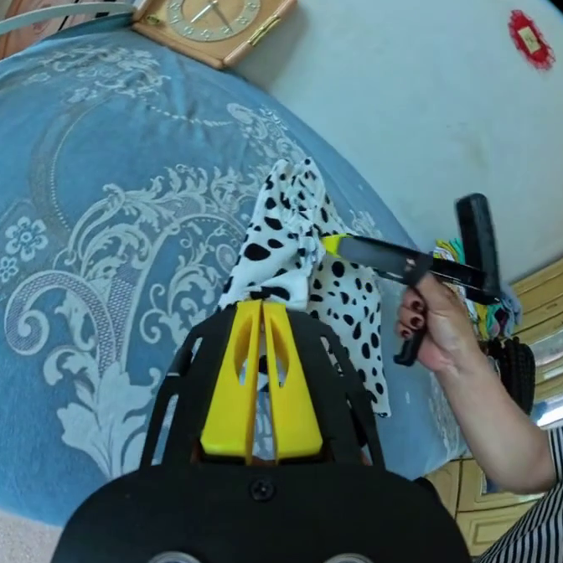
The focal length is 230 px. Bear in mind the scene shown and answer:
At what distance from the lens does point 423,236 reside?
1228mm

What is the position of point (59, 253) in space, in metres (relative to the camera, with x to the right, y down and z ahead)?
(-0.192, -0.032, 0.149)

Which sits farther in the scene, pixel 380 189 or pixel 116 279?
pixel 380 189

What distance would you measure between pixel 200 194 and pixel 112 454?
306 millimetres

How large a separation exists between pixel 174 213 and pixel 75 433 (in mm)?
243

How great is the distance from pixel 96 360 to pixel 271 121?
2.326ft

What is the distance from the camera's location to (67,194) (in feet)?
0.562

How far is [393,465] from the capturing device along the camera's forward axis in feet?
1.085

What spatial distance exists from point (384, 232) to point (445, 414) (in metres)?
0.694

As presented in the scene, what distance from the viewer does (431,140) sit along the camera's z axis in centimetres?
80.7

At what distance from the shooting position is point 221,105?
1.546ft

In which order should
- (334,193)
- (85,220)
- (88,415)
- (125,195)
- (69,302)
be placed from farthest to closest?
1. (334,193)
2. (125,195)
3. (85,220)
4. (69,302)
5. (88,415)

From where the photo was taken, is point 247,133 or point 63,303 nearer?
point 63,303

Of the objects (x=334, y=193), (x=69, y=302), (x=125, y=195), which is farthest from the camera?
(x=334, y=193)

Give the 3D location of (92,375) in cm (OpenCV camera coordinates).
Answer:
(-14.2, 6.7, 13.1)

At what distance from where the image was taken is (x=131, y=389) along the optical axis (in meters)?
0.148

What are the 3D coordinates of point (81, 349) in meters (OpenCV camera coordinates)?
(-0.152, 0.048, 0.134)

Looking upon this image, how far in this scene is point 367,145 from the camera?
2.885 ft

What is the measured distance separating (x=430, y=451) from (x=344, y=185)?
0.838 metres

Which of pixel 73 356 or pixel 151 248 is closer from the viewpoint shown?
pixel 73 356

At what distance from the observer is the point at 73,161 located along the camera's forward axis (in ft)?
0.614

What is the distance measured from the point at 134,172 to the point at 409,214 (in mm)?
1242

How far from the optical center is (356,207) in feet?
2.378
